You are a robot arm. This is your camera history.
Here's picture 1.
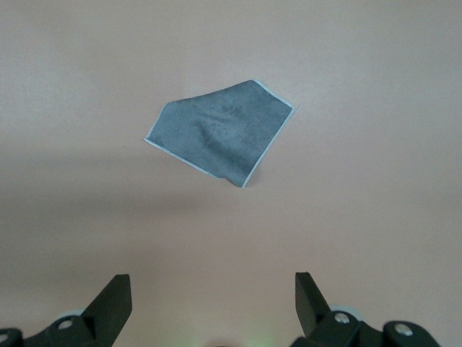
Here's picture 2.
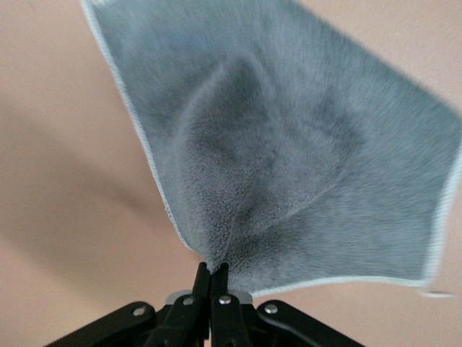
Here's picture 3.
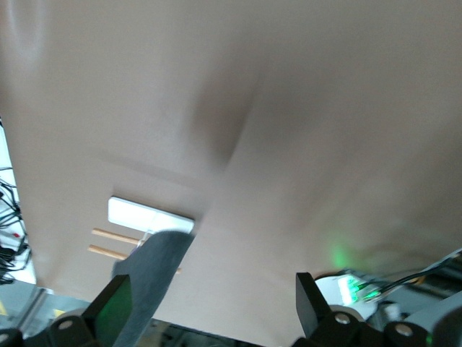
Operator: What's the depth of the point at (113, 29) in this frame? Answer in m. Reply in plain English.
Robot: Around 0.481 metres.
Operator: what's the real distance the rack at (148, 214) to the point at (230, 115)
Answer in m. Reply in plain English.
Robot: Close to 0.386 metres.
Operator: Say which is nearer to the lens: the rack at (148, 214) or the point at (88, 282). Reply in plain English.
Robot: The rack at (148, 214) is closest.
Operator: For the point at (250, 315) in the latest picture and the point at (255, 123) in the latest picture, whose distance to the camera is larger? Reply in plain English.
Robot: It's the point at (250, 315) in the latest picture.
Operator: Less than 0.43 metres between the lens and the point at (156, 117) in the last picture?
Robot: No.
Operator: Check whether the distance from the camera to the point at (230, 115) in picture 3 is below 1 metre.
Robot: Yes.
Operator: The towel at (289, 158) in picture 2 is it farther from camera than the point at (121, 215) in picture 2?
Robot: No.
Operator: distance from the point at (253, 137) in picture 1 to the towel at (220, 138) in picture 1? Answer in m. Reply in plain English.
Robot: About 0.070 metres apart.
